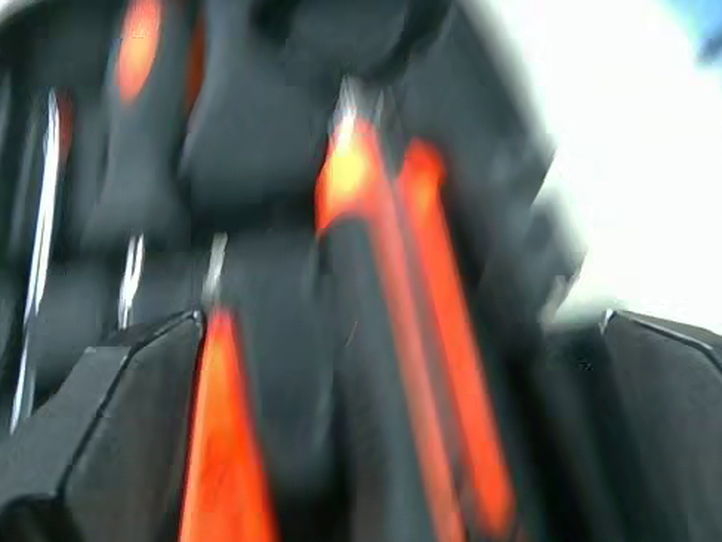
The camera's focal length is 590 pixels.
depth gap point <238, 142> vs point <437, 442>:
62 mm
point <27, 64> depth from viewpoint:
177 mm
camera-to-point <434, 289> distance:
103 mm
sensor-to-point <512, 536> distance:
84 mm
